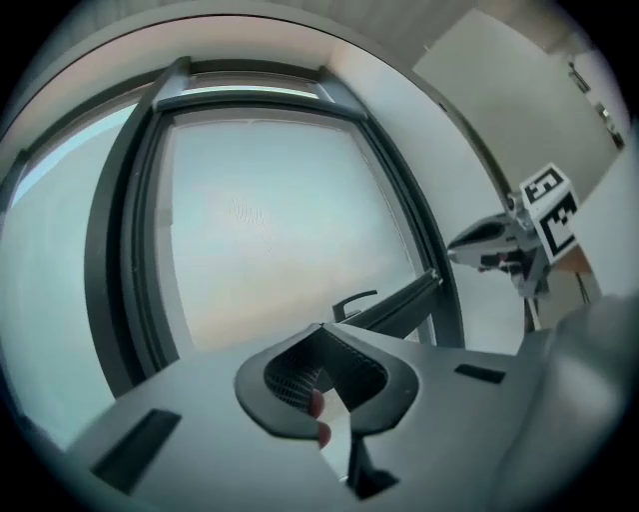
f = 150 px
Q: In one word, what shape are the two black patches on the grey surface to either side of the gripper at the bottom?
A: Rectangular
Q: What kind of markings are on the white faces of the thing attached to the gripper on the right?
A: Black, blocky square-patterned markers
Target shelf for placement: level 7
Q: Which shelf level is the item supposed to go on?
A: Level 7
Q: Please tell me the depth of point (x=296, y=312) as seen from the camera. Answer in millimeters. Answer in a sentence.
A: It's about 336 millimetres away.
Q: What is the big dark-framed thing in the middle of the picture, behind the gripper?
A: It is a window with frosted-looking glass.
